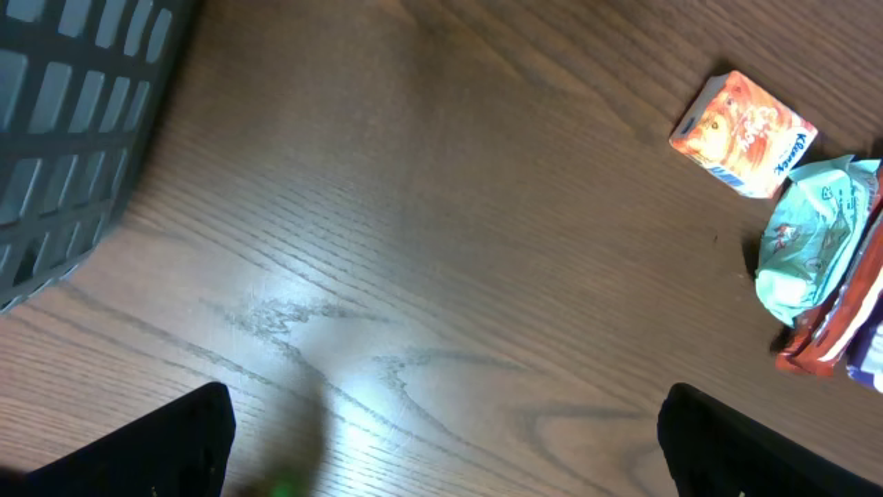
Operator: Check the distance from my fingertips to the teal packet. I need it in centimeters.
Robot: 33.0
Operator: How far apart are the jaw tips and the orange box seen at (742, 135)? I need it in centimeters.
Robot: 28.8
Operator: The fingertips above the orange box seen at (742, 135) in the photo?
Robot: no
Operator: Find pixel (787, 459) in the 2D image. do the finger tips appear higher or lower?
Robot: higher
